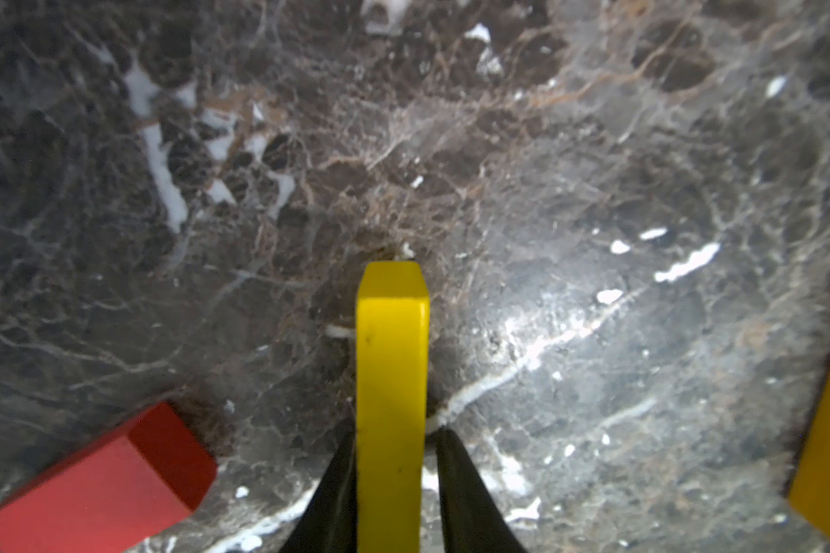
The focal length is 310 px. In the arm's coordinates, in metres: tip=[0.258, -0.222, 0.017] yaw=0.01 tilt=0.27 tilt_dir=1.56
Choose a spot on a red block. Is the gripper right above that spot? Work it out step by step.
Red block: at (104, 482)
Where the gripper would land: (395, 443)
Error right in the picture ≈ -0.081 m
Error up in the picture ≈ -0.004 m
Picture right, in the arm's axes = (cos(yaw), sin(yaw)) = (cos(0.01), sin(0.01)) = (1.000, 0.010)
Picture up, in the arm's axes = (-sin(yaw), cos(yaw)) = (-0.010, 1.000)
Move = error right × picture right + error up × picture up = -0.081 × (1.000, 0.010) + (-0.004) × (-0.010, 1.000) = (-0.081, -0.005) m
Goal = tip + move = (0.258, -0.222) + (-0.081, -0.005) = (0.177, -0.227) m
Distance to move = √((-0.081)² + (-0.005)²) = 0.081 m
Lined up (within 0.02 m)? 0.081 ≥ 0.02, so no
